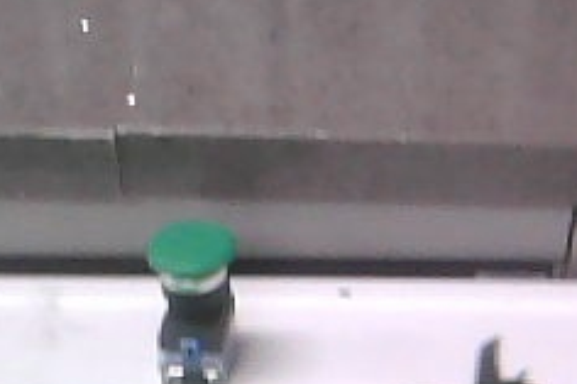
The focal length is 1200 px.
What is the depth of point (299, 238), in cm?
62.3
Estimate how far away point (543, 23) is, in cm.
69.2
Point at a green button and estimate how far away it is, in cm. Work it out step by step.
Location: (191, 245)
Edges: (150, 249), (235, 249)
Apparent span = 235 - 150 = 85 px
Real span ~ 3.7 cm
Depth = focal length * real span / apparent span = 1200 * 3.7 / 85 = 52.2 cm
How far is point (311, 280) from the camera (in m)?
0.630
